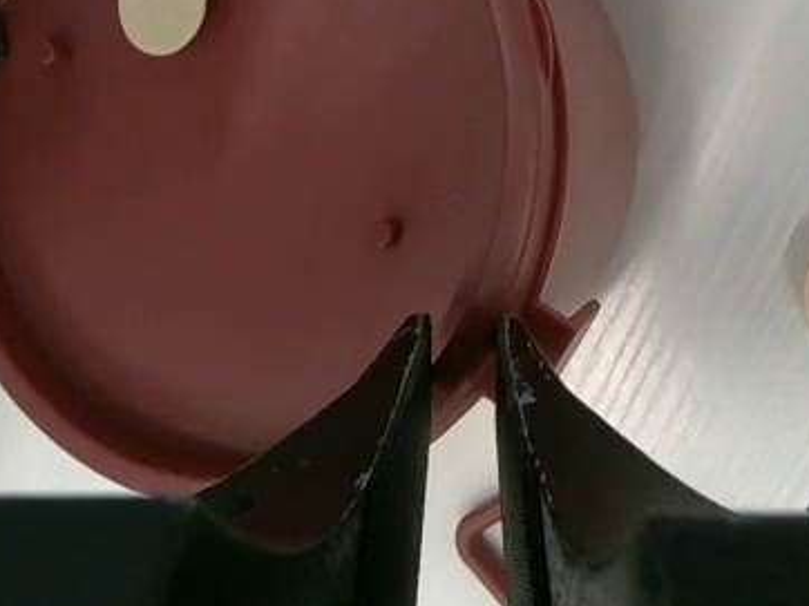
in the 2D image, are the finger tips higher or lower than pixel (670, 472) Higher.
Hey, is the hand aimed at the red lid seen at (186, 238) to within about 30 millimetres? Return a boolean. False
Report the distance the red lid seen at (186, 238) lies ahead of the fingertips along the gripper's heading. 30 millimetres.
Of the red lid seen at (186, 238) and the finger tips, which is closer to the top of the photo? The red lid seen at (186, 238).
